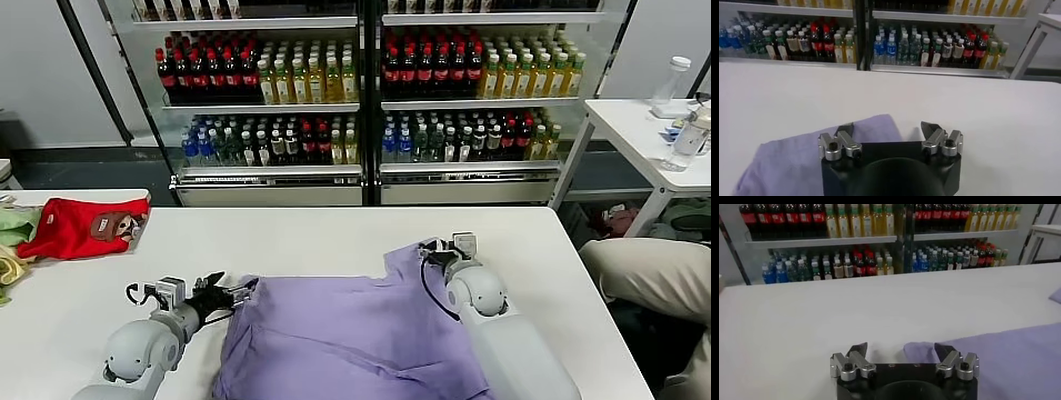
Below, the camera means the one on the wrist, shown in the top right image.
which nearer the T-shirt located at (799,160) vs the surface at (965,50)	the T-shirt located at (799,160)
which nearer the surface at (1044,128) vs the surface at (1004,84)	the surface at (1044,128)
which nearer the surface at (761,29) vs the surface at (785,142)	the surface at (785,142)
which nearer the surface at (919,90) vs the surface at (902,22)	the surface at (919,90)
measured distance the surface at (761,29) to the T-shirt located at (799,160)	49 inches
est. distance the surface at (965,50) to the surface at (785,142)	46 inches
